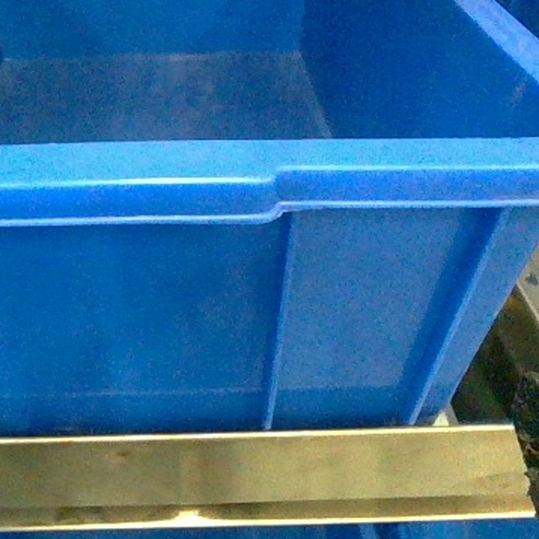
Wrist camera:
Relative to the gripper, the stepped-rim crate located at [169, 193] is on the left.
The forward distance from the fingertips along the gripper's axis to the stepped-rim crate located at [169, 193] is 7.4 centimetres.
